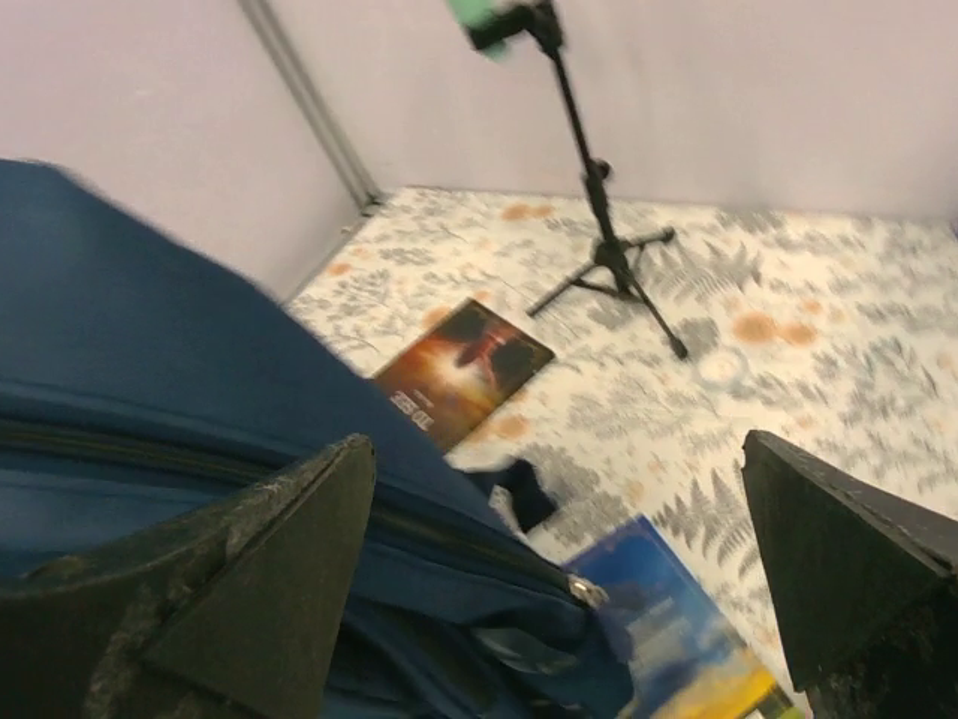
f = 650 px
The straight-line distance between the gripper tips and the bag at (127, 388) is 9.5 centimetres.
